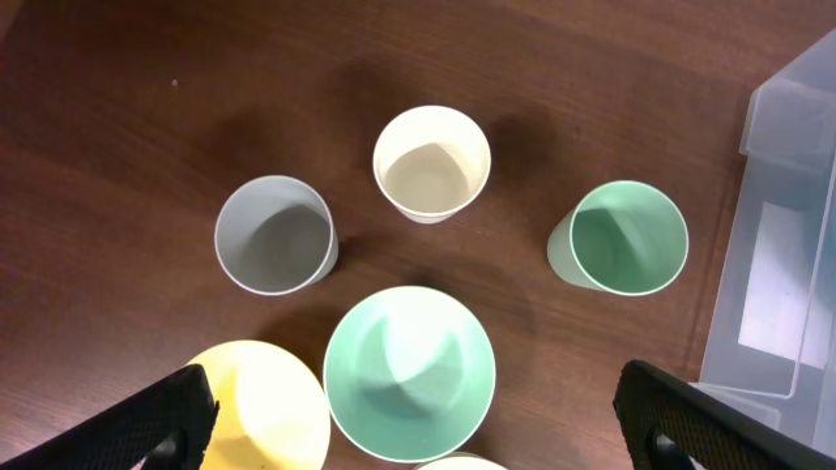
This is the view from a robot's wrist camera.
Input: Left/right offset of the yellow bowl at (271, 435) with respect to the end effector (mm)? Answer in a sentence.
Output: Relative to the jaws, the side-to-side position of the yellow bowl at (271, 435) is 116 mm to the left.
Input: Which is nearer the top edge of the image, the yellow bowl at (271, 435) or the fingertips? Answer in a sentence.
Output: The fingertips are closer to the top edge than the yellow bowl at (271, 435).
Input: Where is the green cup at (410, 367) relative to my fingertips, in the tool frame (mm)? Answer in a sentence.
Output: The gripper should go 6 mm to the left, 172 mm down and 188 mm forward.
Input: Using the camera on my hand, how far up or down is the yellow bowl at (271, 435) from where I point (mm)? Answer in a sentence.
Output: The gripper's vertical error to the yellow bowl at (271, 435), expressed in its own frame, is 214 mm down.
